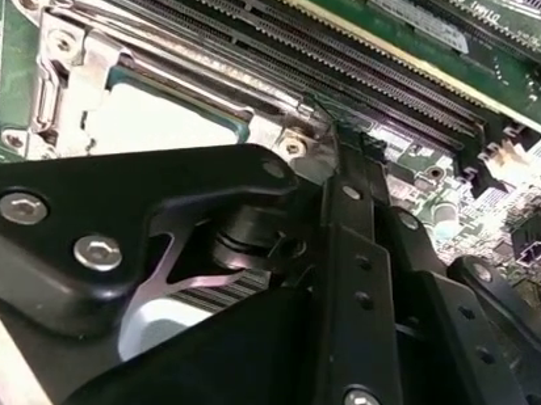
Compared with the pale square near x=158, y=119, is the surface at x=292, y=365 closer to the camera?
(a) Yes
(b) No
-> a
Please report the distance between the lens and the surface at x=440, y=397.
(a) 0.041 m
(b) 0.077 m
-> b
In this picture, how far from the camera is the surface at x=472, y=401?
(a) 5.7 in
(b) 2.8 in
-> b
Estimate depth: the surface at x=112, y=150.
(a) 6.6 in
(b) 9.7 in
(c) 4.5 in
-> a
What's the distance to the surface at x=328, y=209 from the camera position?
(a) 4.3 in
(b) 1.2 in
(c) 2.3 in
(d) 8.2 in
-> a
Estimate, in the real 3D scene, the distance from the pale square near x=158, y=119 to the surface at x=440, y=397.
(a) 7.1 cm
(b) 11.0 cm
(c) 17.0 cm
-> b
